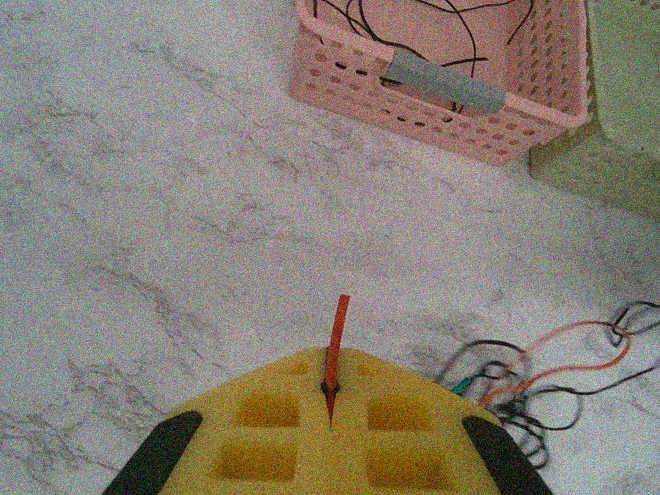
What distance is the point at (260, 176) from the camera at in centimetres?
29 centimetres

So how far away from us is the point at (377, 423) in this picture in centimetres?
7 centimetres

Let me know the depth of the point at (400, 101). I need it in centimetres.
29 centimetres

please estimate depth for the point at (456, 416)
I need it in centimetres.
6 centimetres

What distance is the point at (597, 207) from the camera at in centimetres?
36 centimetres

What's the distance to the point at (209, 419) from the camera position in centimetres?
6 centimetres

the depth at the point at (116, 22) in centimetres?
30 centimetres

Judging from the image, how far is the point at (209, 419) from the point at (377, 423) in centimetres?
3 centimetres

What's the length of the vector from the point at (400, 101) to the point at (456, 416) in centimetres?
26 centimetres

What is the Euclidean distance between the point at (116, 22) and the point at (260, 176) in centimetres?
16 centimetres

